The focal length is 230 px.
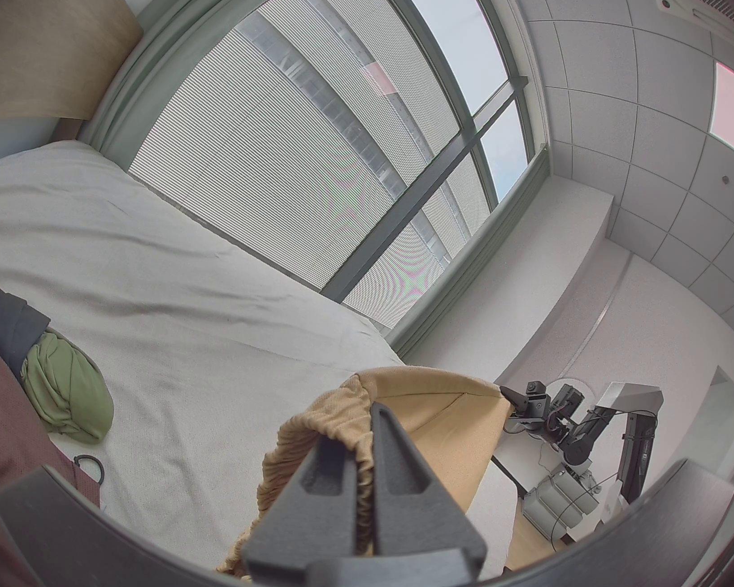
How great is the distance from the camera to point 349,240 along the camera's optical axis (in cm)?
152.5

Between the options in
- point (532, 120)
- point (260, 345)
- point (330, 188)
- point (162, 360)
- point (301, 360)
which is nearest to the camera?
point (162, 360)

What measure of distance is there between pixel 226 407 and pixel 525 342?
2161mm

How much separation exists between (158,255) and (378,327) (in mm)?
1701

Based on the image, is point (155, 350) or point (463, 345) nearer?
point (155, 350)

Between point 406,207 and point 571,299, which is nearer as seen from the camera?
point 406,207

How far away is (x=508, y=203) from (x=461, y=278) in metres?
0.864

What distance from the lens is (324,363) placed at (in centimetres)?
71.6

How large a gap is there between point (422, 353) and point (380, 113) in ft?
6.590

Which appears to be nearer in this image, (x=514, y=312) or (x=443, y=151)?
(x=443, y=151)

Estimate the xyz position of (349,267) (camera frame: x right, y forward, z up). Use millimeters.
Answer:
(-119, 1571, 176)

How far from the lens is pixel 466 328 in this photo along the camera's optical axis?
2090 millimetres

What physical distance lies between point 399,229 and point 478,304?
116.9 cm

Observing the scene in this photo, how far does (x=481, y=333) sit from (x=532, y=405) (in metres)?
1.780

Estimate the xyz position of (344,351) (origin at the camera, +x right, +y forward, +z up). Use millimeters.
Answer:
(-91, 920, -232)

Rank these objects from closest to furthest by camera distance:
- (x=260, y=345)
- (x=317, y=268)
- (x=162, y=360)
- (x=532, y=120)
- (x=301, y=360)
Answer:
(x=162, y=360) < (x=260, y=345) < (x=301, y=360) < (x=317, y=268) < (x=532, y=120)

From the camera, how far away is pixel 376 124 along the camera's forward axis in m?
1.163

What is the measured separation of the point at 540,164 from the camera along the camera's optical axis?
193.7 centimetres

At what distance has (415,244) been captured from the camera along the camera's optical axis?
5.684 ft

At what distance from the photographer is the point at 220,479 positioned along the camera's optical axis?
221mm

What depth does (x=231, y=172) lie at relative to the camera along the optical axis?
2.992ft

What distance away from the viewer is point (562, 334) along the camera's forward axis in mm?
2122

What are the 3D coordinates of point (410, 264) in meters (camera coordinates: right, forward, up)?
(0.343, 1.809, 0.227)
